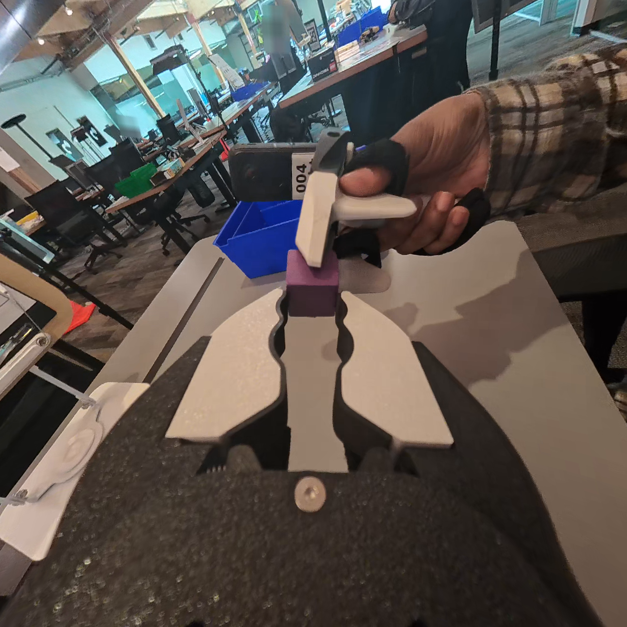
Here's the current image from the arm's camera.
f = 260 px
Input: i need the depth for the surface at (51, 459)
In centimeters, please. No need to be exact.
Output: 41 centimeters
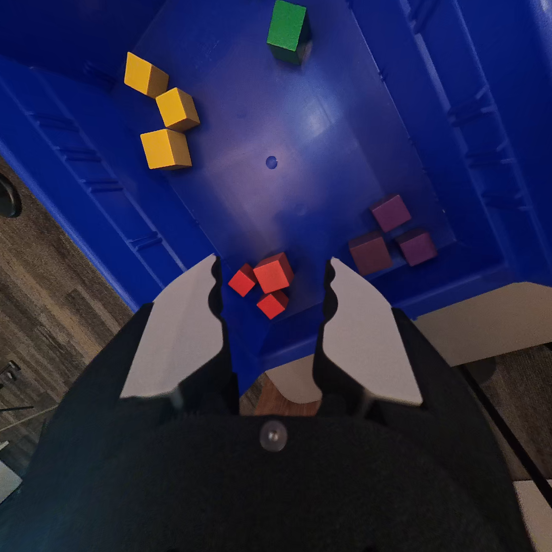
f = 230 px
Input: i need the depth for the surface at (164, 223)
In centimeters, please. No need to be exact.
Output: 19 centimeters
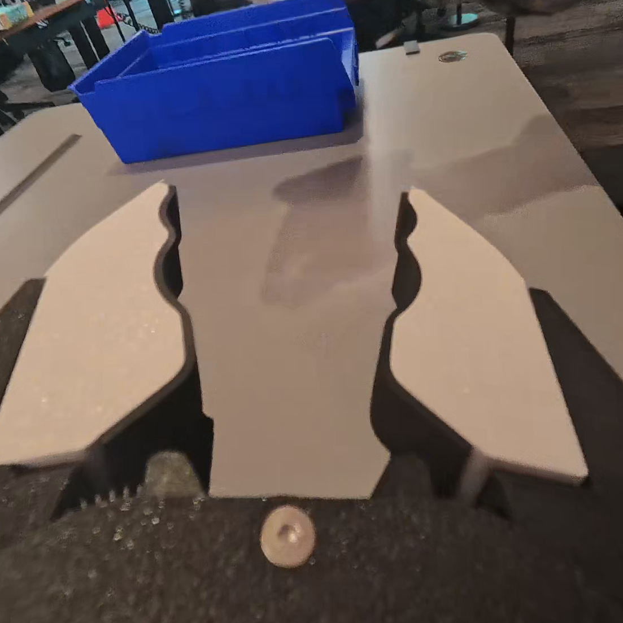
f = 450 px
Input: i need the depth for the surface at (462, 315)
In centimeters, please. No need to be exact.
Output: 9 centimeters
